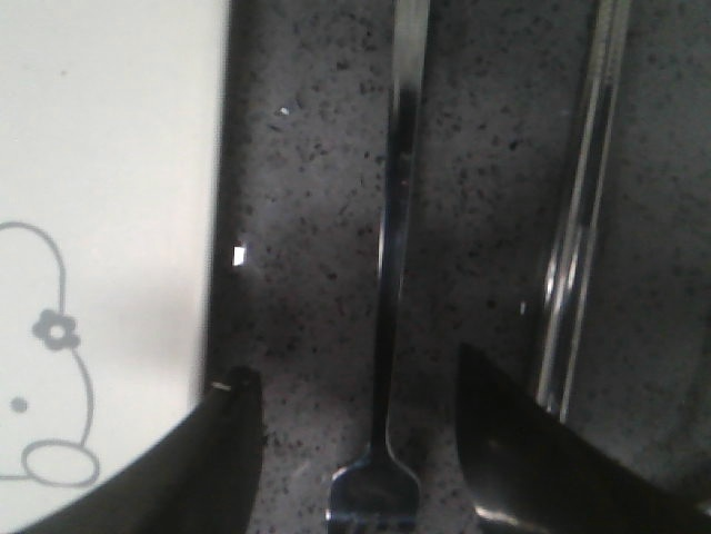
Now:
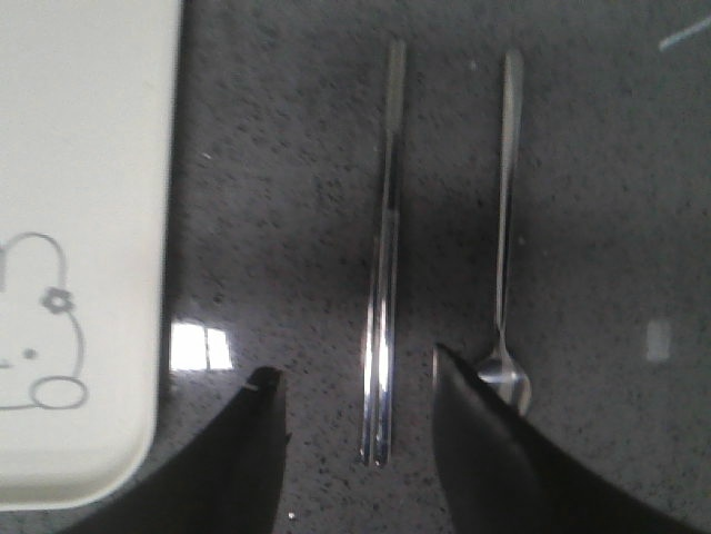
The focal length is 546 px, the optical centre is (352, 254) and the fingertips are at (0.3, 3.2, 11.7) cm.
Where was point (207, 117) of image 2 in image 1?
[288, 42]
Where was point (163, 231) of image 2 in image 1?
[209, 239]
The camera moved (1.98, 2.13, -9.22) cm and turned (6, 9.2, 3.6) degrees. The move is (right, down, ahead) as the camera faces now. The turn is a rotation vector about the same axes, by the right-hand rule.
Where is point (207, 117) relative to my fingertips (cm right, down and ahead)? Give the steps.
Same point in image 1: (288, 42)
Lens distortion: small
Without the rotation = (288, 42) rotated by (-6, -9.2, -3.6) degrees = (189, 107)
Parallax in x = 189 - 207 = -18 px
Pixels from centre = 189 - 352 = -163 px
Depth = (focal length * move right - pixels from centre * move ahead) / parallax = (546 * 1.98 - (-163) * (-9.22)) / (-18) = (1081.08 - 1502.86) / (-18) = -421.78 / (-18) = 23.4 cm
Right of the camera = (x - centre x) * depth / focal length = (207 - 352) * 23.4 / 546 = -6.2 cm
Down from the camera = (y - centre y) * depth / focal length = (117 - 254) * 23.4 / 546 = -5.9 cm
From the fingertips = (right, down, depth) - fingertips = (-6.2, -5.9, 23.4) - (0.3, 3.2, 11.7) = (-6.5, -9.1, 11.7) cm
Between the fingers? no
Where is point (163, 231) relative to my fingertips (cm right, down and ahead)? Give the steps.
Same point in image 1: (209, 239)
Lens distortion: small
Without the rotation = (209, 239) rotated by (-6, -9.2, -3.6) degrees = (111, 310)
Parallax in y = 310 - 231 = 79 px
Pixels from centre = 310 - 254 = 56 px
Depth = (focal length * move down - pixels from centre * move ahead) / parallax = (546 * 2.13 - 56 * (-9.22)) / 79 = (1162.98 - (-516.32)) / 79 = 1679.3 / 79 = 21.3 cm
Right of the camera = (x - centre x) * depth / focal length = (163 - 352) * 21.3 / 546 = -7.4 cm
Down from the camera = (y - centre y) * depth / focal length = (231 - 254) * 21.3 / 546 = -0.9 cm
From the fingertips = (right, down, depth) - fingertips = (-7.4, -0.9, 21.3) - (0.3, 3.2, 11.7) = (-7.7, -4.1, 9.6) cm
Between the fingers? no
